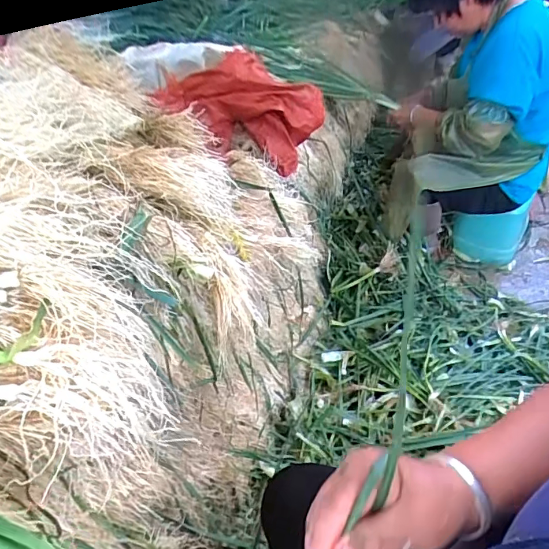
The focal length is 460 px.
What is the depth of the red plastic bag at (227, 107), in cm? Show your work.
Edges: (155, 92), (297, 167)
Physical size ≈ 30.3 cm
Size in pixels = √((297 - 155)² + (167 - 92)²) = 161 px
Distance from the camera = focal length × physical size / size in pixels = 460 × 30.3 / 161 = 86.6 cm
